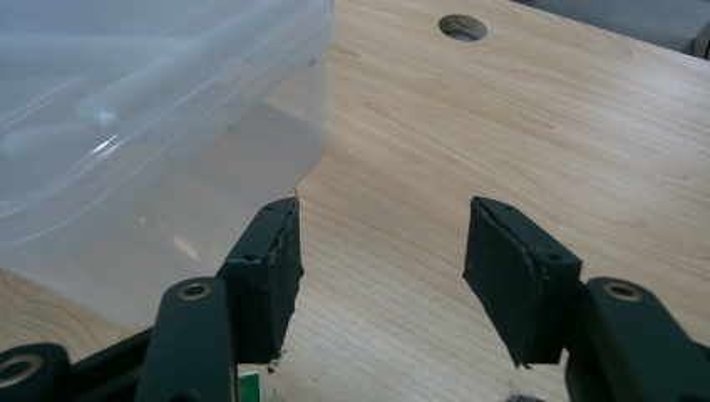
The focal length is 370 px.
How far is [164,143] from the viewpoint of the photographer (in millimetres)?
126

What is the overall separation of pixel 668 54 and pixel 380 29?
28.5 cm

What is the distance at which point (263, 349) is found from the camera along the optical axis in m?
0.07

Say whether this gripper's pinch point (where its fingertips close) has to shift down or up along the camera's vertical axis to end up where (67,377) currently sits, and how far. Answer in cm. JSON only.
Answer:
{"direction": "down", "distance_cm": 2.1}

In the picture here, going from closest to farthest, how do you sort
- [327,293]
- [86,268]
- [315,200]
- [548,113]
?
1. [86,268]
2. [327,293]
3. [315,200]
4. [548,113]

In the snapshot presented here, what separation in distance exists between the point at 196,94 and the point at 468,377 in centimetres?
17.7

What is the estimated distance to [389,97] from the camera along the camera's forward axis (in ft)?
0.98

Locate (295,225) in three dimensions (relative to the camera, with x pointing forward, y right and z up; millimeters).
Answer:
(94, -15, -6)

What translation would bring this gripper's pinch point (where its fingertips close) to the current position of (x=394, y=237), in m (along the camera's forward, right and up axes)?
(0.113, 0.016, -0.016)

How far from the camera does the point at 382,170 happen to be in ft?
0.84

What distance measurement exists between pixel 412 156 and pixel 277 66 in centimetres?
13.3

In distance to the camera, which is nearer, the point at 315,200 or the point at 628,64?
the point at 315,200

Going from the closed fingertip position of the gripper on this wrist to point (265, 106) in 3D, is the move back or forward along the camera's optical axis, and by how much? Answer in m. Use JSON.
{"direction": "forward", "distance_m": 0.068}

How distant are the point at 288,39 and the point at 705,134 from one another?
0.34 m

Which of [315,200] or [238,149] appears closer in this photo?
[238,149]

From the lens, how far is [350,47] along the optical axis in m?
0.34

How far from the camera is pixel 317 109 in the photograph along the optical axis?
22.2 centimetres

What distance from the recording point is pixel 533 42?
14.10 inches

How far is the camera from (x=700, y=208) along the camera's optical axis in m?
0.25

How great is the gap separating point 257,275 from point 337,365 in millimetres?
130

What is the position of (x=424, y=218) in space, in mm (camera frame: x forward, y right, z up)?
(234, 45, -11)

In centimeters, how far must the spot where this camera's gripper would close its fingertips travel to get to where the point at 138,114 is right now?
8.6

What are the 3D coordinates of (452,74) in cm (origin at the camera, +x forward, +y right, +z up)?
(32.3, 8.8, 11.2)

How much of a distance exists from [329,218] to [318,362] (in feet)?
0.28

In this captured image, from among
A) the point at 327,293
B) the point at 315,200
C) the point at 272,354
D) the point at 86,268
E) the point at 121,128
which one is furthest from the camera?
the point at 315,200

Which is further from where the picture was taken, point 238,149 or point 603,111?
point 603,111

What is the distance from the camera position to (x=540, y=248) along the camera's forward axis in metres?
0.07
